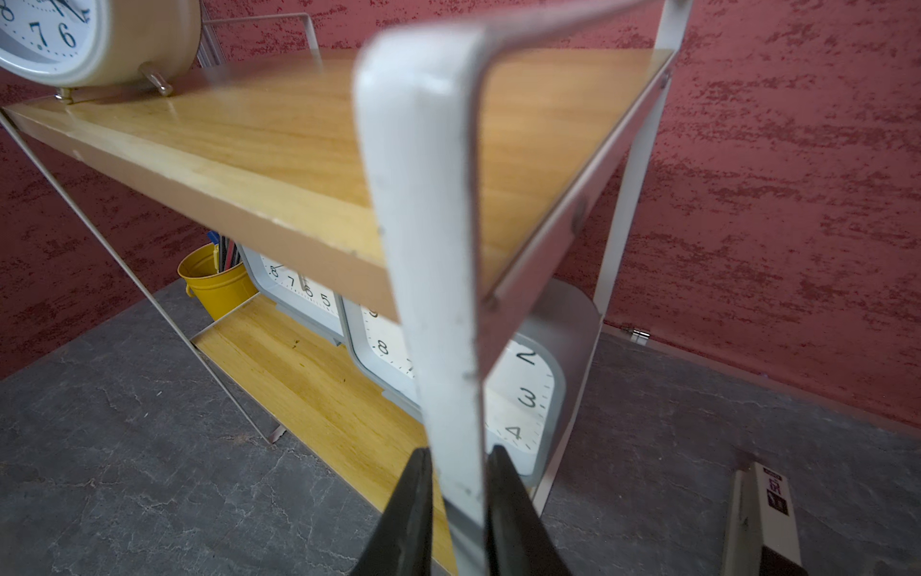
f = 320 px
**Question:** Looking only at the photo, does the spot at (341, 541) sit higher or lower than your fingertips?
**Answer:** The spot at (341, 541) is lower in the photo.

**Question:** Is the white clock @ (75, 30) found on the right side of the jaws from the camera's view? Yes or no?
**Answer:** No

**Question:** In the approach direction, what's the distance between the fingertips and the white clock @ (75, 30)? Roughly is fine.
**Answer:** Depth-wise, along the approach, the white clock @ (75, 30) lies in front of the fingers by 97 mm.

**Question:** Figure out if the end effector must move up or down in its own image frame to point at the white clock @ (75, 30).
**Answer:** To point right at the white clock @ (75, 30), the image-frame shift for the gripper is up.

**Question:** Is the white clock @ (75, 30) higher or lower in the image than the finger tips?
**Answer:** In the image, the white clock @ (75, 30) appears higher than the finger tips.

